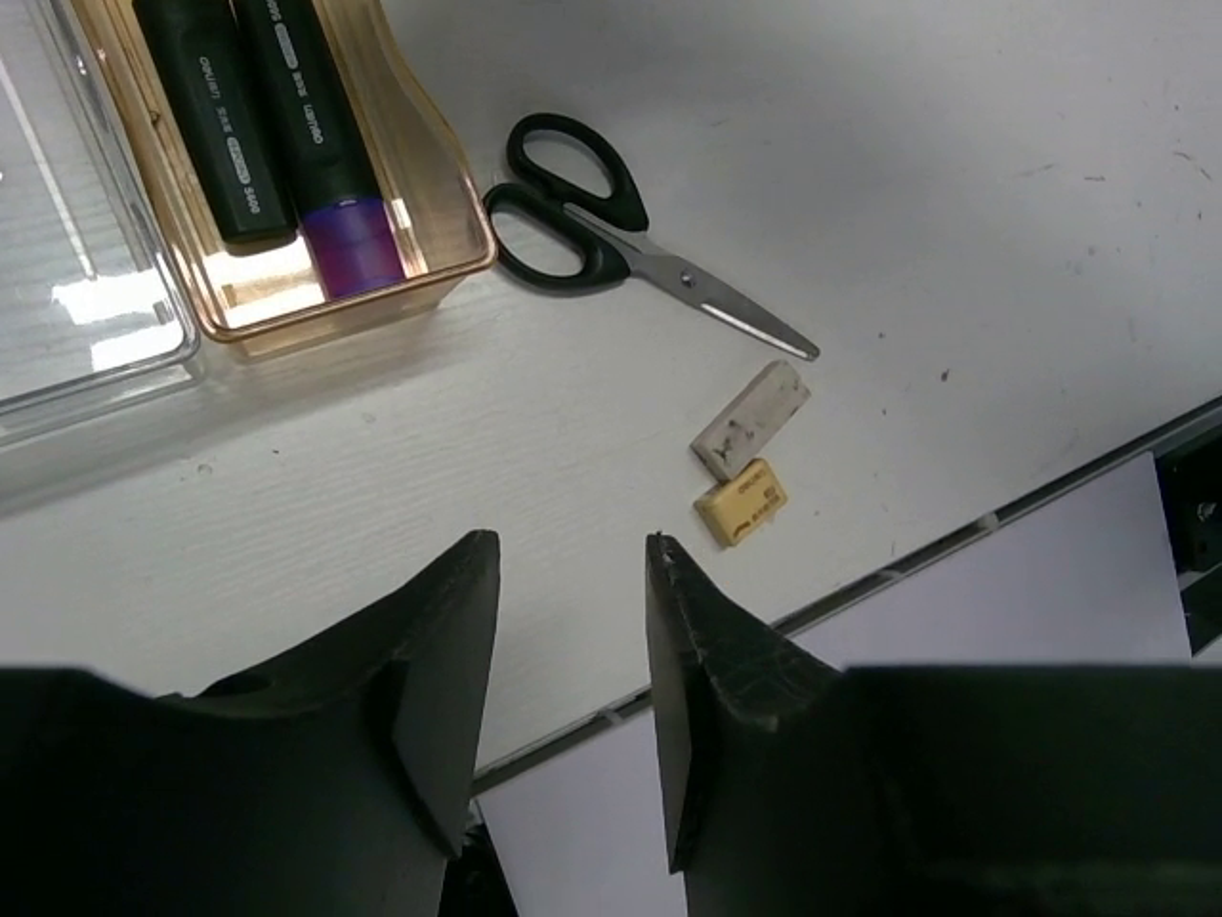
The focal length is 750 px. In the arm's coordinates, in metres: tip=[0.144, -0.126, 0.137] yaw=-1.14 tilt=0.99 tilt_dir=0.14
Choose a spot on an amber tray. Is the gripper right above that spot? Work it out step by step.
Amber tray: pixel (434, 163)
Going straight down, the gripper lands at: (436, 527)
Error right in the image ≈ -0.010 m
Error up in the image ≈ 0.114 m
Image right, in the arm's axes = (cos(yaw), sin(yaw)) = (cos(-1.14), sin(-1.14)) = (0.418, -0.909)
Image up, in the arm's axes = (-sin(yaw), cos(yaw)) = (0.909, 0.418)
Move = error right × image right + error up × image up = -0.010 × (0.418, -0.909) + 0.114 × (0.909, 0.418) = (0.099, 0.057) m
New position = tip + move = (0.144, -0.126) + (0.099, 0.057) = (0.243, -0.069) m
Length of the move = √(0.099² + 0.057²) = 0.114 m
Lined up (within 0.02 m)? 0.114 ≥ 0.02, so no
